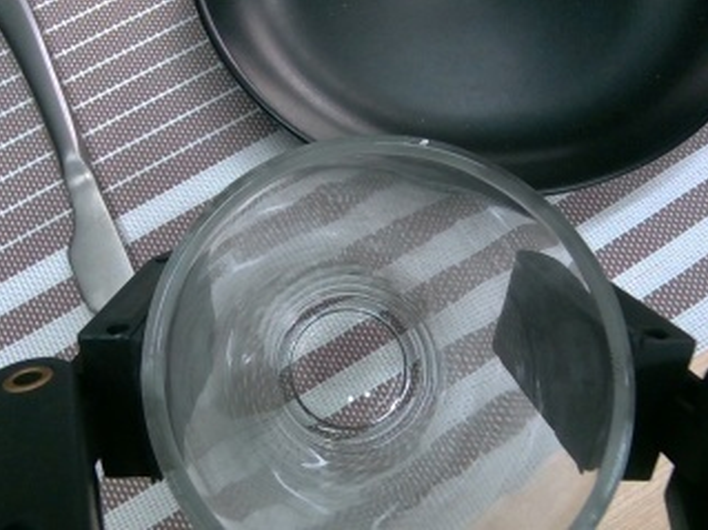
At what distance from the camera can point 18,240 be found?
6.57 inches

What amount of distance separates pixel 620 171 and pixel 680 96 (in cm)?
3.9

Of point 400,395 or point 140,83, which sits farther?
point 140,83

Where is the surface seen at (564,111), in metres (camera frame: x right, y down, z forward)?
(0.075, -0.055, 0.178)

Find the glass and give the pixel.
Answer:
(382, 340)

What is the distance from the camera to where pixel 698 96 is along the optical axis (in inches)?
6.69

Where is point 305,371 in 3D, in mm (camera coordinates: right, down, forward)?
(-17, 36, 163)

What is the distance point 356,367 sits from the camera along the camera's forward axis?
16.4cm

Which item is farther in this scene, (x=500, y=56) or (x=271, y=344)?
(x=500, y=56)

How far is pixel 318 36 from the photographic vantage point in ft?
0.593

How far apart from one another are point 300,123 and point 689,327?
15.3 centimetres

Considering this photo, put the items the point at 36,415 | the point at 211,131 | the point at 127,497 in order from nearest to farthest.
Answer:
the point at 36,415, the point at 127,497, the point at 211,131

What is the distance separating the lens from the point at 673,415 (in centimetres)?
7.7

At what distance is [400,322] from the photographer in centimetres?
16.6

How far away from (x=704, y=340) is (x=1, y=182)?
26.2cm

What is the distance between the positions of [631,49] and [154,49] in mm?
182

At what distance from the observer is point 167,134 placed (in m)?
0.178

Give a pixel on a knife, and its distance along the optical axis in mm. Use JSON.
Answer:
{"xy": [69, 154], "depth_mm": 172}

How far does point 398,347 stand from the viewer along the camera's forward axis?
0.165m
